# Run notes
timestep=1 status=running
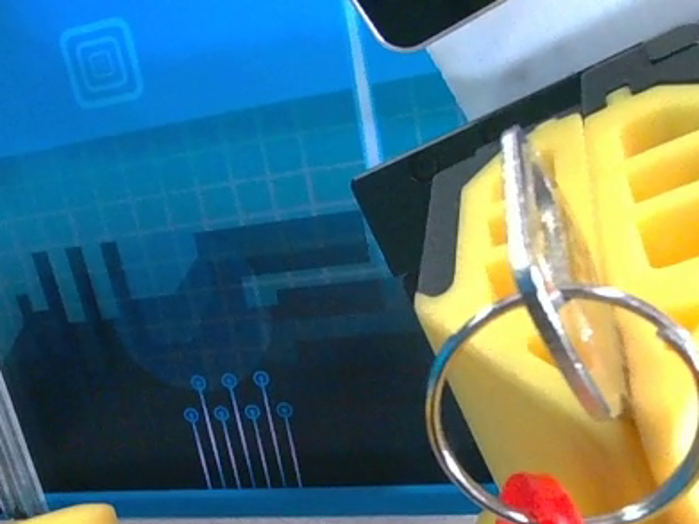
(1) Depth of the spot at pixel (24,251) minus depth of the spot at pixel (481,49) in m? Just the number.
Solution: 0.588
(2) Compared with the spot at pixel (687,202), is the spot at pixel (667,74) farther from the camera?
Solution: yes
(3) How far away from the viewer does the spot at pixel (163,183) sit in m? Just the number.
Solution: 0.684
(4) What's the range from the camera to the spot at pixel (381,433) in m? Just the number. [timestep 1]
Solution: 0.727
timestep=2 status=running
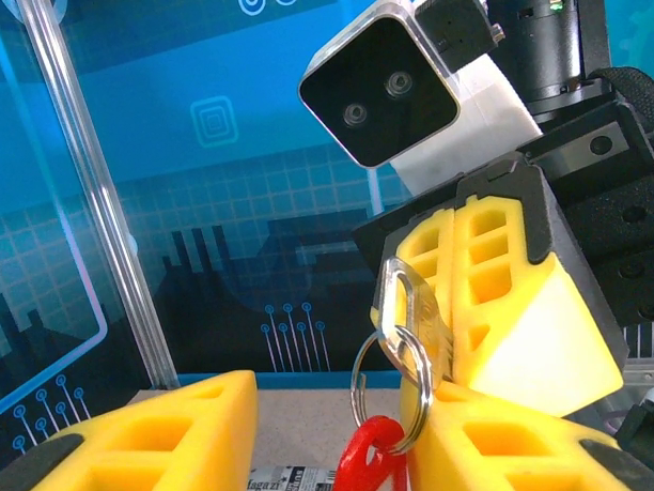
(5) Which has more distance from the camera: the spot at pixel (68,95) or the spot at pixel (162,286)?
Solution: spot at pixel (162,286)
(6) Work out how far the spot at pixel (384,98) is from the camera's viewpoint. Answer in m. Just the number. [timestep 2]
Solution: 0.133
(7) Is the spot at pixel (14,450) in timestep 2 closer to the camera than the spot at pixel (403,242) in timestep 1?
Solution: no
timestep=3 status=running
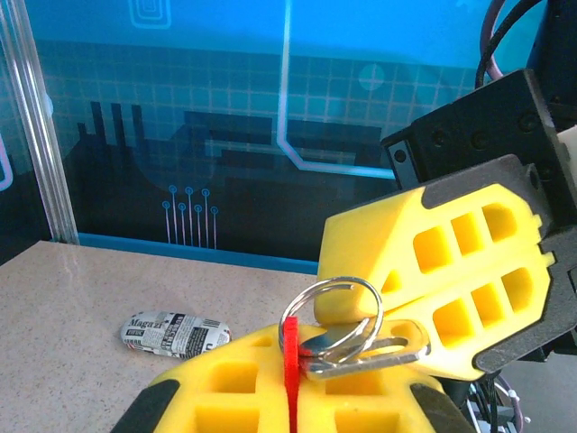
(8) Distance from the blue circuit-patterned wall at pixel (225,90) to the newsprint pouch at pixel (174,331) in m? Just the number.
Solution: 0.426
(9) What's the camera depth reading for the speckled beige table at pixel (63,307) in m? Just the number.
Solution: 0.585
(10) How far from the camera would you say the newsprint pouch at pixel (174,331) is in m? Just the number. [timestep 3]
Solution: 0.502
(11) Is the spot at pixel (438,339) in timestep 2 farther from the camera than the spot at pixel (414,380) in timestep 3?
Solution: yes
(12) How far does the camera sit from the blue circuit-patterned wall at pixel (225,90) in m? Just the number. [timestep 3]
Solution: 0.648
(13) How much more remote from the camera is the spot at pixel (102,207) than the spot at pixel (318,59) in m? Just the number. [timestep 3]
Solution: 0.189
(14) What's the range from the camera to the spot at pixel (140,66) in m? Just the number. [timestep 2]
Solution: 0.676
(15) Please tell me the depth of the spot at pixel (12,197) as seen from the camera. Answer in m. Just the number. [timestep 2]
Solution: 0.620
